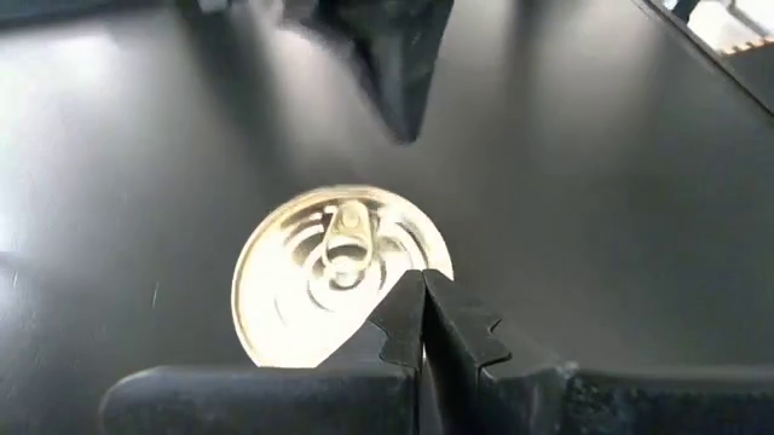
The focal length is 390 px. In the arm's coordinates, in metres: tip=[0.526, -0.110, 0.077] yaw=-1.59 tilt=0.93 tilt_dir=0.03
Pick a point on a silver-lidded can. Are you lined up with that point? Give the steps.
Silver-lidded can: at (331, 249)
Spot straight below the gripper: (424, 360)
Error right in the picture ≈ -0.042 m
Error up in the picture ≈ 0.045 m
Picture right, in the arm's axes = (cos(yaw), sin(yaw)) = (cos(-1.59), sin(-1.59)) = (-0.019, -1.000)
Picture up, in the arm's axes = (-sin(yaw), cos(yaw)) = (1.000, -0.019)
Move = error right · picture right + error up · picture up = -0.042 · (-0.019, -1.000) + 0.045 · (1.000, -0.019) = (0.046, 0.041) m
New position = tip + move = (0.526, -0.110) + (0.046, 0.041) = (0.572, -0.069) m
Distance to move = √(0.046² + 0.041²) = 0.062 m
Lined up (within 0.02 m)? 0.062 ≥ 0.02, so no
